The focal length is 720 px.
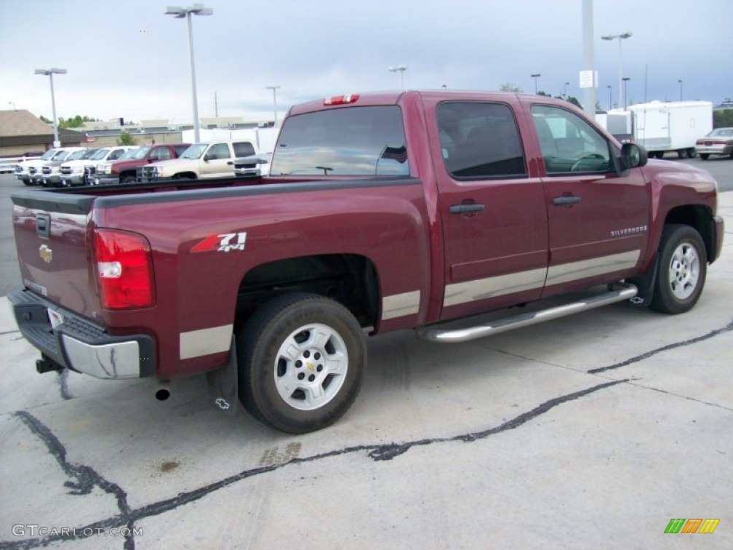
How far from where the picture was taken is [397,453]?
3.92m

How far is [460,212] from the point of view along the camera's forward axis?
4.61 m

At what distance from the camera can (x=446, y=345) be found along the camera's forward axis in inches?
234

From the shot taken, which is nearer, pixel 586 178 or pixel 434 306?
pixel 434 306

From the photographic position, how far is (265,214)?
12.5ft

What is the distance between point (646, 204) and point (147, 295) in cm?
423

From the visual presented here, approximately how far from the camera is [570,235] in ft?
17.4

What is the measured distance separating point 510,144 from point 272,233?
213cm

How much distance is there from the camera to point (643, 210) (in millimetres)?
5903

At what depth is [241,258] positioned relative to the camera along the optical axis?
3725 millimetres

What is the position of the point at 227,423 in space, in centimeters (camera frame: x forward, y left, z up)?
(446, 86, -92)

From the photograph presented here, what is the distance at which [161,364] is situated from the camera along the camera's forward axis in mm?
3631

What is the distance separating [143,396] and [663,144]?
3730cm

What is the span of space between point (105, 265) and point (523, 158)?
304cm

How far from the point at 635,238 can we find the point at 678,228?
72cm

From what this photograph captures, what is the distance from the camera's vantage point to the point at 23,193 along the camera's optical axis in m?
4.34

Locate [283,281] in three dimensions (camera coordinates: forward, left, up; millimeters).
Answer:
(4438, 511, -38)

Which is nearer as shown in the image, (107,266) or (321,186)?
(107,266)

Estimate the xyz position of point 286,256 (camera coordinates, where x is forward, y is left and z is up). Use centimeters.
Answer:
(390, 43, 10)

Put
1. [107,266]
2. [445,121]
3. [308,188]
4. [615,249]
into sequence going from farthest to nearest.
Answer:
1. [615,249]
2. [445,121]
3. [308,188]
4. [107,266]

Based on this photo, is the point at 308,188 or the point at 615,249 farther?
the point at 615,249

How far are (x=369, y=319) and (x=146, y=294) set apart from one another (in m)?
1.64

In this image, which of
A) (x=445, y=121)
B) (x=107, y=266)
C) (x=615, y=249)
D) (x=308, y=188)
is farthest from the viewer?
(x=615, y=249)
